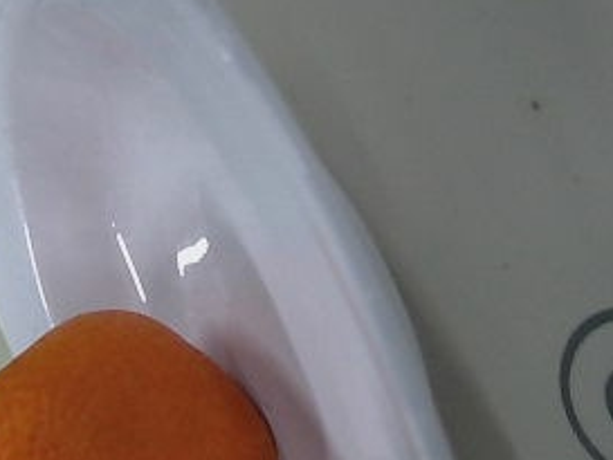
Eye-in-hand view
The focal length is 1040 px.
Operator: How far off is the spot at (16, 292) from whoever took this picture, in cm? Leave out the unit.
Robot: 28.2
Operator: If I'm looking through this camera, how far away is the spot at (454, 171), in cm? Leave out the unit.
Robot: 18.7
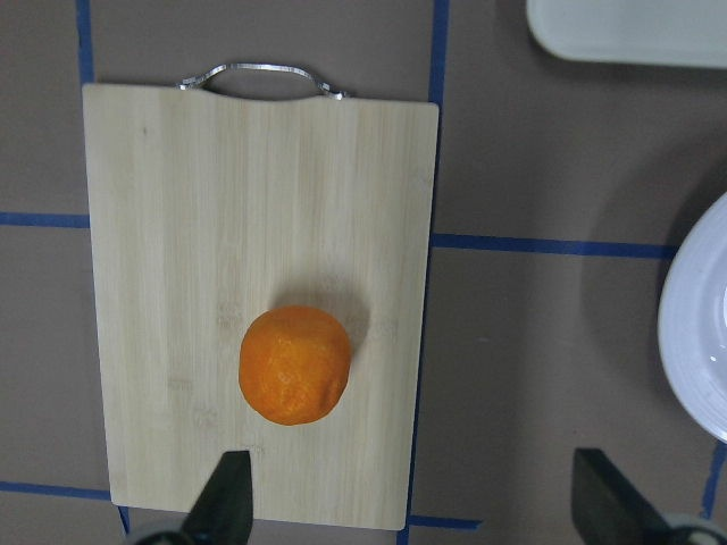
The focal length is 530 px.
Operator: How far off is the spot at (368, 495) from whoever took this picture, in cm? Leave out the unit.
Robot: 41.8
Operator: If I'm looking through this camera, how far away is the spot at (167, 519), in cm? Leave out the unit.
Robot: 45.0
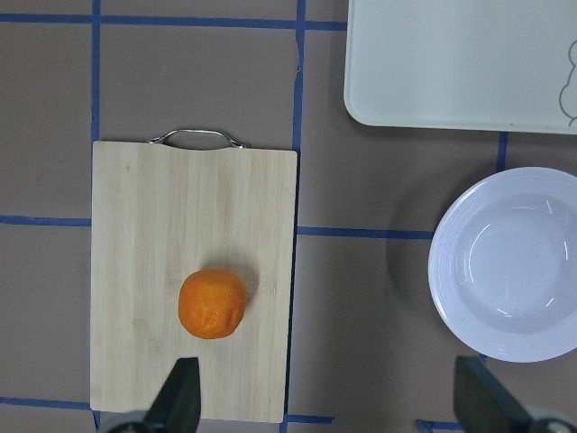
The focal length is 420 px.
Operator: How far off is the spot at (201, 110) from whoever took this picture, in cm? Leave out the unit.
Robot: 49.1
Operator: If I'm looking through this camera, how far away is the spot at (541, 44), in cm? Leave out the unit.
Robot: 47.3
